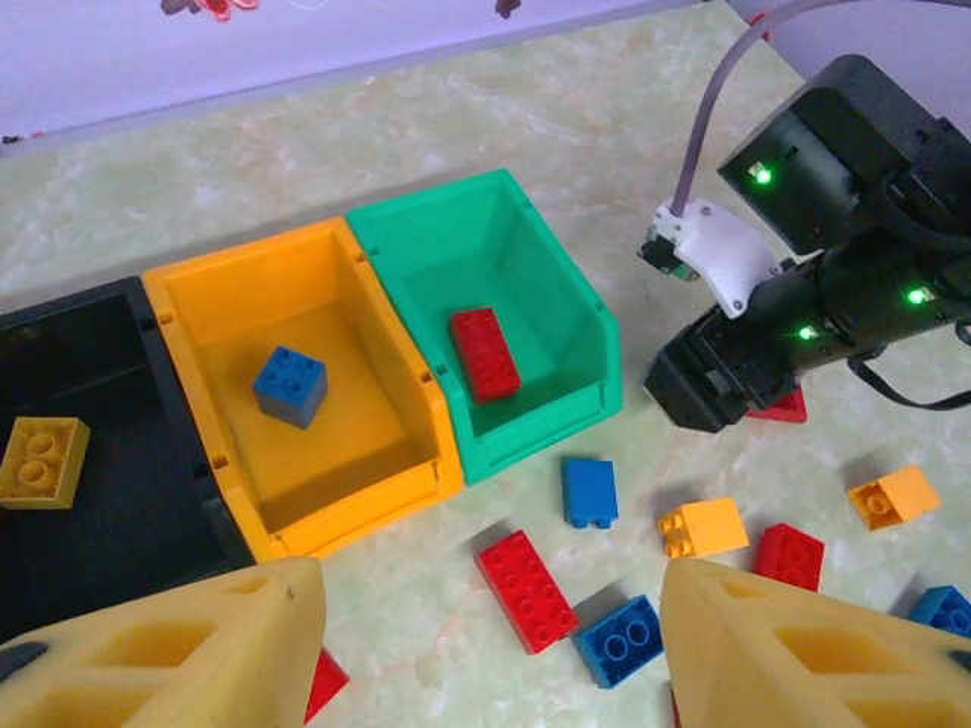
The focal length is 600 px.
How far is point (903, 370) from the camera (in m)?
0.502
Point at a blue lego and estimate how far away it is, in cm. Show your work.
Location: (290, 384)
Endpoints: (259, 373), (324, 400)
Apparent size = √((324 - 259)² + (400 - 373)²) = 70 px
Physical size ≈ 4.4 cm
Depth = focal length · physical size / apparent size = 600 · 4.4 / 70 = 37.7 cm
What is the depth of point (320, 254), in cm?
37.7
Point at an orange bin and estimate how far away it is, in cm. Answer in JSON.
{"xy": [342, 508], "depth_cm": 32.4}
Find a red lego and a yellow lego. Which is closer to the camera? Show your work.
Red lego: pixel (483, 354), depth ≈ 40.9 cm
Yellow lego: pixel (41, 460), depth ≈ 32.9 cm
Compare the depths: 32.9 < 40.9
Answer: yellow lego
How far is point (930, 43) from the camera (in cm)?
59.5
